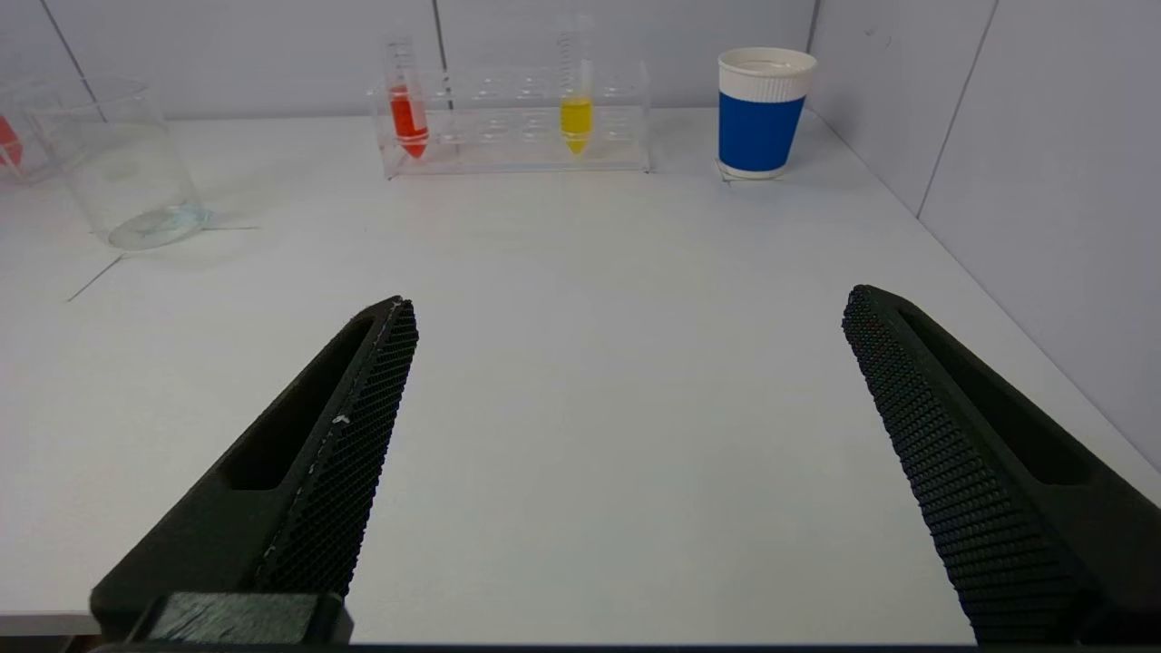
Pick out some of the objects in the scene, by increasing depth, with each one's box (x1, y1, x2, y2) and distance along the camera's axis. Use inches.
- clear glass beaker: [25, 77, 210, 250], 15.7 in
- blue paper cup: [718, 47, 817, 179], 17.7 in
- red liquid test tube: [389, 84, 429, 159], 19.7 in
- yellow liquid test tube: [560, 96, 592, 156], 19.7 in
- clear test tube rack: [368, 62, 650, 179], 24.8 in

